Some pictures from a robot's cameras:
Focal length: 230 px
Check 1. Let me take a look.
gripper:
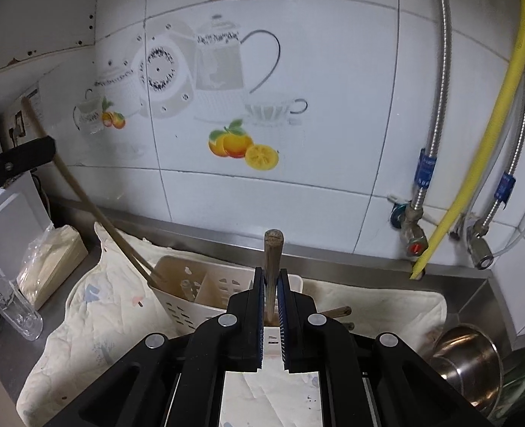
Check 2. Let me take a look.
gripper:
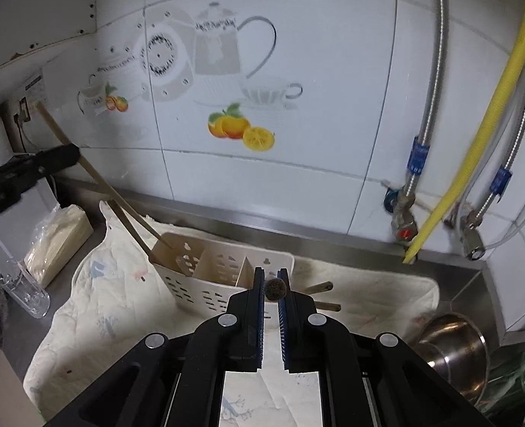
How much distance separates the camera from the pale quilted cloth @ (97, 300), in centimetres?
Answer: 37.4 centimeters
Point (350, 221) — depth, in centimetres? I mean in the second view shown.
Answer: 35.9 centimeters
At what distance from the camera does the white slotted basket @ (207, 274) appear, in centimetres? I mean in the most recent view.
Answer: 34.5 centimeters
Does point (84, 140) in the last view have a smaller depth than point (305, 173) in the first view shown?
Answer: No
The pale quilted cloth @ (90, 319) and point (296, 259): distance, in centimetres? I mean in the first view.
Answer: 42.6 centimeters
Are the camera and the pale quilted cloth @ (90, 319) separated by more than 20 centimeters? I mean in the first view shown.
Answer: Yes
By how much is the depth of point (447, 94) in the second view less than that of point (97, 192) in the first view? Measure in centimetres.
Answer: 25.9 centimeters
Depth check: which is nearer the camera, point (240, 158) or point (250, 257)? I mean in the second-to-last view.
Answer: Point (240, 158)
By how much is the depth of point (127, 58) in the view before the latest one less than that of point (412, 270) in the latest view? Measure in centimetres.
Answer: 9.2 centimeters
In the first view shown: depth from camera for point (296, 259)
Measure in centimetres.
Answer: 36.4 centimeters
